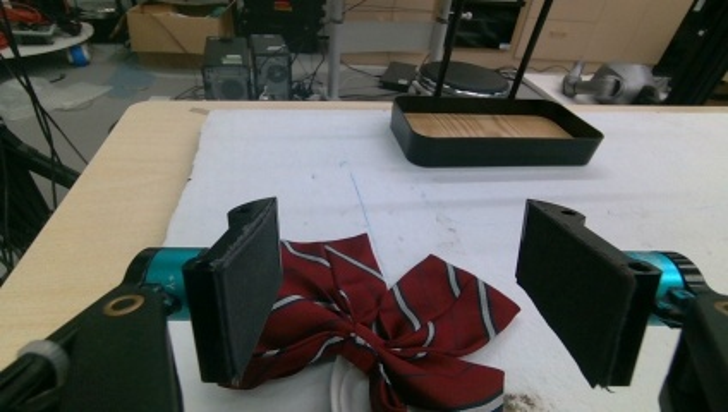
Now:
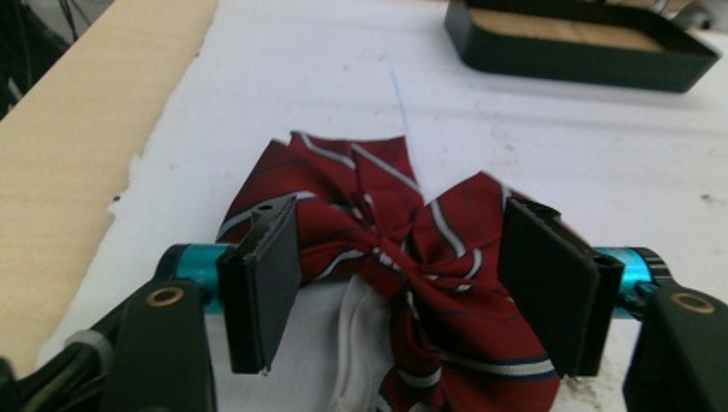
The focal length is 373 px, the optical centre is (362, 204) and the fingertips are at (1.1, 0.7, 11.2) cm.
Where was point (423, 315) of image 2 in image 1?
[392, 379]
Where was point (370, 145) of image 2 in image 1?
[340, 243]
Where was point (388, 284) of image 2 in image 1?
[364, 359]
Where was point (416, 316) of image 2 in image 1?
[388, 382]
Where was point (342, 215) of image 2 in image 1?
[323, 310]
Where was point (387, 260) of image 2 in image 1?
[361, 341]
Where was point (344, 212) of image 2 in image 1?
[325, 307]
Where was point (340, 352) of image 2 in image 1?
out of view
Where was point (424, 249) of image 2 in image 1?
[389, 328]
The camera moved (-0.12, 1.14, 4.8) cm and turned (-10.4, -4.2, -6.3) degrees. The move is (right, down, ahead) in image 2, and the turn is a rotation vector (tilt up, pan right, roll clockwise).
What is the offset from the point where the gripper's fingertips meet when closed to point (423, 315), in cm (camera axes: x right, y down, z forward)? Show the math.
In image 1: (392, 379)
Lens distortion: small
Without the rotation = (392, 379) rotated by (10.4, 4.2, 6.3) degrees = (402, 307)
Disparity in x = 402 - 423 = -21 px
Pixels from centre = 402 - 362 = 40 px
Depth = (focal length * move right - pixels from centre * move ahead) / disparity = (373 * (-0.12) - 40 * 4.8) / (-21) = (-44.76 - 192) / (-21) = -236.76 / (-21) = 11.3 cm
Right of the camera = (x - centre x) * depth / focal length = (423 - 362) * 11.3 / 373 = 1.8 cm
Down from the camera = (y - centre y) * depth / focal length = (315 - 204) * 11.3 / 373 = 3.4 cm
From the fingertips = (right, down, depth) - fingertips = (1.8, 3.4, 11.3) - (1.1, 0.7, 11.2) = (0.7, 2.7, 0.1) cm
Between the fingers? no
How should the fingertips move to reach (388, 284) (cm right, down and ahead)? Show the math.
In image 1: (364, 359)
Lens distortion: small
Without the rotation = (364, 359) rotated by (10.4, 4.2, 6.3) degrees = (378, 285)
Disparity in x = 378 - 388 = -10 px
Pixels from centre = 378 - 362 = 16 px
Depth = (focal length * move right - pixels from centre * move ahead) / disparity = (373 * (-0.12) - 16 * 4.8) / (-10) = (-44.76 - 76.8) / (-10) = -121.56 / (-10) = 12.2 cm
Right of the camera = (x - centre x) * depth / focal length = (388 - 362) * 12.2 / 373 = 0.9 cm
Down from the camera = (y - centre y) * depth / focal length = (284 - 204) * 12.2 / 373 = 2.6 cm
From the fingertips = (right, down, depth) - fingertips = (0.9, 2.6, 12.2) - (1.1, 0.7, 11.2) = (-0.2, 1.9, 1.0) cm
Between the fingers? no
